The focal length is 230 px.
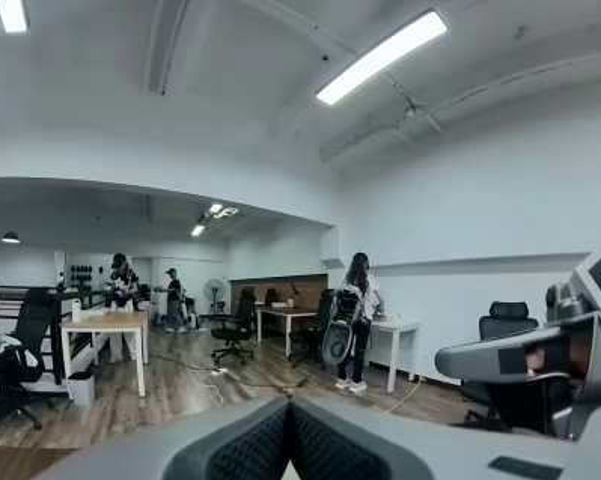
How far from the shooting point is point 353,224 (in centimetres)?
329.4

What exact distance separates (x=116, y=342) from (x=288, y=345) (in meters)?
2.481

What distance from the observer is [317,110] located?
274.1 centimetres

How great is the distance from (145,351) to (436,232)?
3.852 m

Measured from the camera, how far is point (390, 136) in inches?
110.67

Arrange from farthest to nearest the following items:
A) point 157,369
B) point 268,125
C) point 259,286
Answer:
point 259,286, point 268,125, point 157,369

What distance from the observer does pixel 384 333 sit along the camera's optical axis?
2.649m

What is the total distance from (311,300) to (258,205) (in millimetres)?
2045

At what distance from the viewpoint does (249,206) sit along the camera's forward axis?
8.856 ft

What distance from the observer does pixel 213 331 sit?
2904mm

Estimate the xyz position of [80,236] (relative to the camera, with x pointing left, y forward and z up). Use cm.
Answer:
(447.2, 356.2, 27.9)

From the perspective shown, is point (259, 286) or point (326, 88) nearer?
point (326, 88)

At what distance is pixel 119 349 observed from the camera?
88.52 inches

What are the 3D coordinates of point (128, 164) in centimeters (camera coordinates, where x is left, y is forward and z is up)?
(166.5, 192.4, 81.7)

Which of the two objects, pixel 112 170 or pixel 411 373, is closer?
pixel 112 170

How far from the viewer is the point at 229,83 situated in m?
2.371

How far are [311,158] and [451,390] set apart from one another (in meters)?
3.477

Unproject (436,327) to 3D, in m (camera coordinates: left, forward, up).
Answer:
(-1.528, 2.209, -0.914)

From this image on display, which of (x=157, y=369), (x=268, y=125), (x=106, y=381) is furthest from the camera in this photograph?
(x=268, y=125)

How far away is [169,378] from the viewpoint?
1972mm

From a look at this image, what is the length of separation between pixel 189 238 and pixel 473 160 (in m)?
5.307

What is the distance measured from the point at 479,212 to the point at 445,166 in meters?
0.658

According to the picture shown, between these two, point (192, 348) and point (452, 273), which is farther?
point (192, 348)
